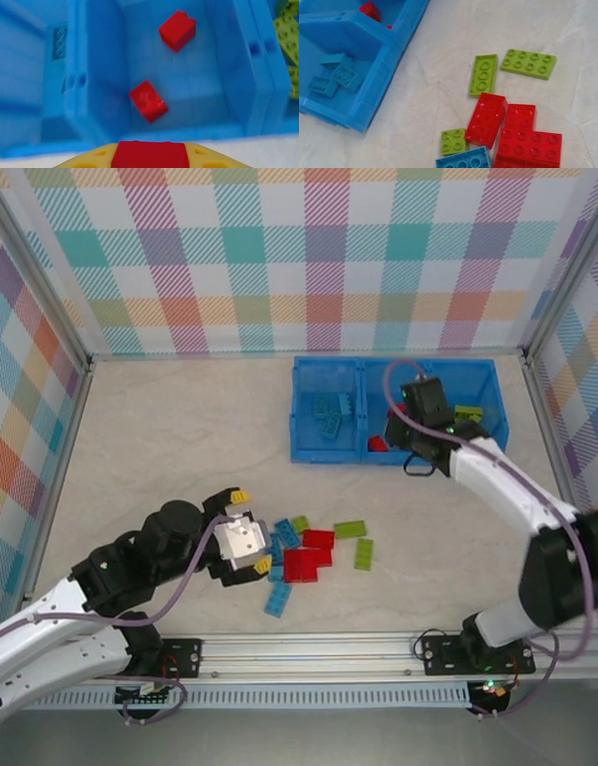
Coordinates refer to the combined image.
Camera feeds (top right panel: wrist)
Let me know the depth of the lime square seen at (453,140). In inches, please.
About 12.0 in.
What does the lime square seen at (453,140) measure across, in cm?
About 3.2 cm.
